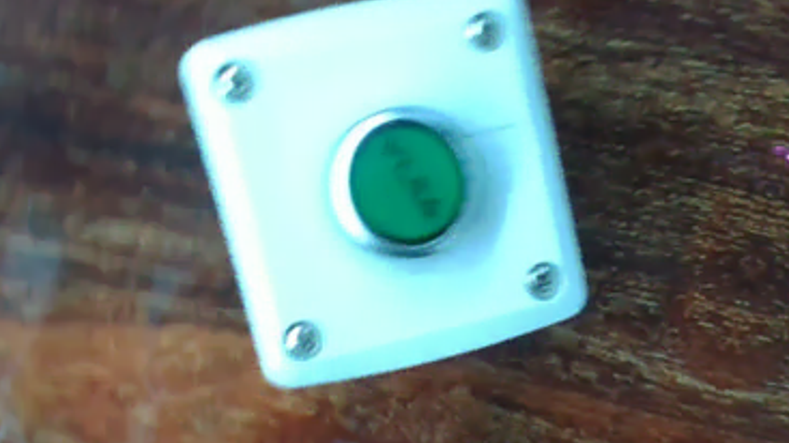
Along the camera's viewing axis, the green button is 7 inches out.
